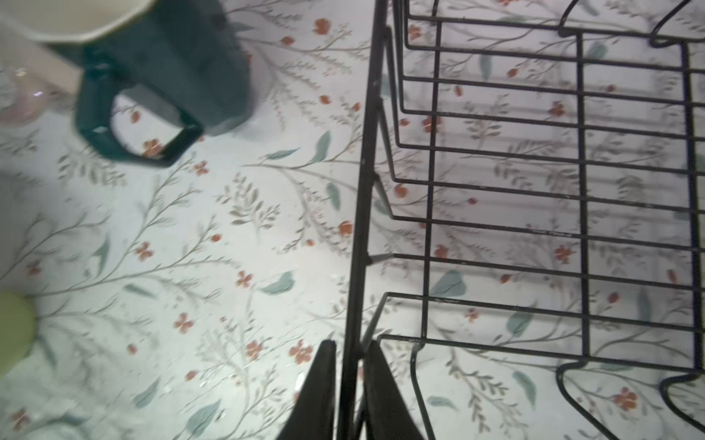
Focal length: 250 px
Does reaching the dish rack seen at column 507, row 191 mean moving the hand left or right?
I'm going with right.
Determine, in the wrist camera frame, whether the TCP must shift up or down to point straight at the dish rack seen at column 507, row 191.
Head up to aim at the dish rack seen at column 507, row 191.
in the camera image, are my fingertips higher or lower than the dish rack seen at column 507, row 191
In the camera image, the fingertips appear lower than the dish rack seen at column 507, row 191.
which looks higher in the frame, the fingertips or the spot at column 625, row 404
The fingertips are higher in the frame.
